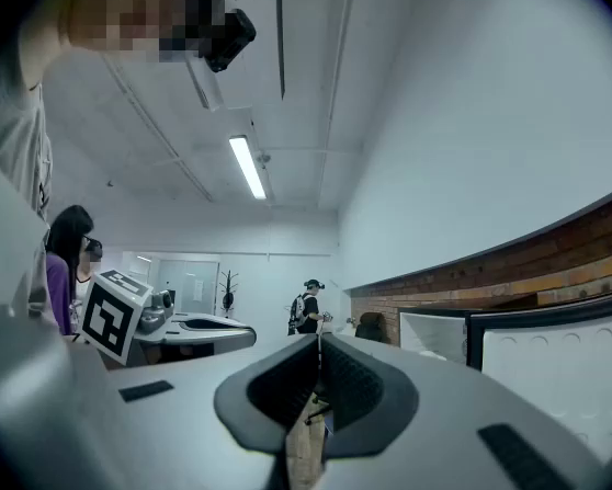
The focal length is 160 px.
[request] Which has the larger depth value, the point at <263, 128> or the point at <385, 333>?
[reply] the point at <263, 128>
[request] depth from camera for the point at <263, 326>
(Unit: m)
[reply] 2.82 m
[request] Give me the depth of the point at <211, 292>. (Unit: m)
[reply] 3.12 m
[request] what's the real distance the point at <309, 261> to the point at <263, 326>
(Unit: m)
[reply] 1.48 m
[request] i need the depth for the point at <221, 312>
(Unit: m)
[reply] 2.76 m
